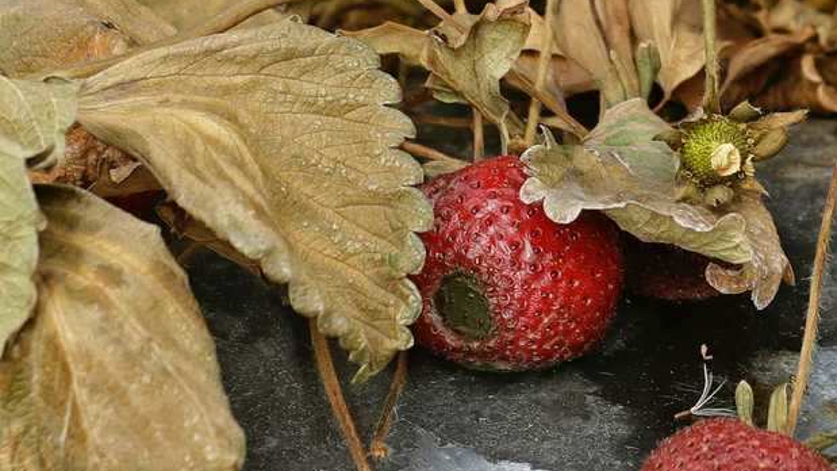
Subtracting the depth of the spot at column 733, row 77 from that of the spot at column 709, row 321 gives -0.064 meters.
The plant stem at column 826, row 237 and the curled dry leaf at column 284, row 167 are 0.078 meters apart.
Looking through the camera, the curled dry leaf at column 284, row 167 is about 0.298 meters away.
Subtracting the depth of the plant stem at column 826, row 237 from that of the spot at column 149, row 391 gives -0.045 meters.
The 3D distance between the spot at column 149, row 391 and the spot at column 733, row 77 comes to 0.165 meters.
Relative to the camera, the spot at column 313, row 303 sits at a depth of 0.285 meters.
